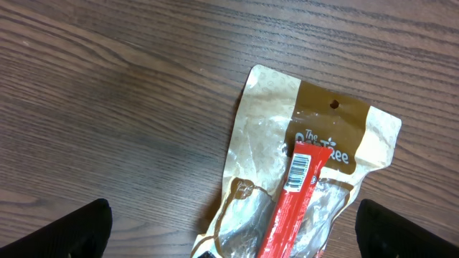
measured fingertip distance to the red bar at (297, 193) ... 11.5cm
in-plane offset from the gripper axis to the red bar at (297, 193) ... 5.7cm right / 6.1cm down
